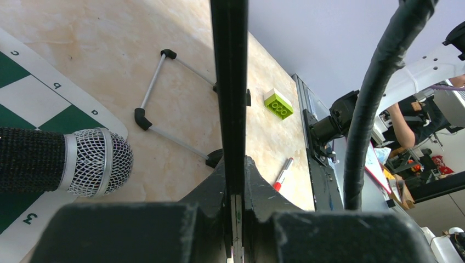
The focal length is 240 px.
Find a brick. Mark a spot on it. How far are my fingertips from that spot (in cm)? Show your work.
Where the fingertips would meet: at (236, 162), depth ~ 14.9 cm
Brick: at (278, 104), depth ~ 53.1 cm
Ahead = object depth - fingertip depth = 53.1 - 14.9 = 38.2 cm
Right of the fingertips ~ 9.5 cm
Down from the fingertips ~ -8.0 cm
Distance = sqrt(ahead**2 + right**2 + down**2) = sqrt(38.2**2 + 9.5**2 + (-8.0)**2) = 40.2 cm
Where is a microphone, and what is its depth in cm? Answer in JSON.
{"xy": [96, 161], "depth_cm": 15.4}
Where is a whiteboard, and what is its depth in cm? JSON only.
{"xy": [374, 169], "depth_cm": 97.3}
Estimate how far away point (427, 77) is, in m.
0.483
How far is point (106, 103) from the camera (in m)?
0.237
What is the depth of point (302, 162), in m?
0.518
